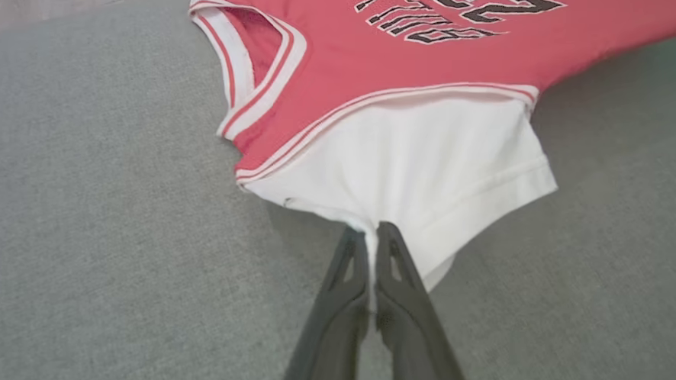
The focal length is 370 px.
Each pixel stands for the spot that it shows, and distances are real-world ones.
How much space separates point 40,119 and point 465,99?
0.279 meters

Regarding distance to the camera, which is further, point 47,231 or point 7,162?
point 7,162

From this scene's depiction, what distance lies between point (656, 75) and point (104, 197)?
416 millimetres

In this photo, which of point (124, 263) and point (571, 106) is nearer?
point (124, 263)

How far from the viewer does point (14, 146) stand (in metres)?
0.254

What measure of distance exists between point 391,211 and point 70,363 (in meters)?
0.171

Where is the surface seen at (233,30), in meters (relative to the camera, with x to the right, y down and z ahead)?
(-0.081, -0.125, 0.303)

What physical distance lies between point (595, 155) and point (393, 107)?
168mm

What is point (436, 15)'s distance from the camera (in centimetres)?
29.8

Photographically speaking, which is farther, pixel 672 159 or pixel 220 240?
pixel 672 159

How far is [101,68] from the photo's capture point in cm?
29.5

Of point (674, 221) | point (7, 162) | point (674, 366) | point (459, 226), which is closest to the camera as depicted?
point (459, 226)

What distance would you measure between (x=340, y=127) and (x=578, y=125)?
19.2cm

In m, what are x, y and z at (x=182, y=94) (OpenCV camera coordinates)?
(-0.108, -0.067, 0.272)

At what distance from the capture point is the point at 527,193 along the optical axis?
147 millimetres

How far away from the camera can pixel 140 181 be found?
231 millimetres

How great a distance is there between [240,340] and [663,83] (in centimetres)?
36.6

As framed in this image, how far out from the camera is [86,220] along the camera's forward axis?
0.719 feet

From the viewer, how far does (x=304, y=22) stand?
0.305m

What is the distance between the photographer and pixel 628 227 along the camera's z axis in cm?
21.6

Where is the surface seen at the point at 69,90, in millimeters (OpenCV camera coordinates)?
(-193, -72, 281)

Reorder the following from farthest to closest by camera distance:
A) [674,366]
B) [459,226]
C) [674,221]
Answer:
1. [674,221]
2. [674,366]
3. [459,226]

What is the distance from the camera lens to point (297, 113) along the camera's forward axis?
22.6 cm
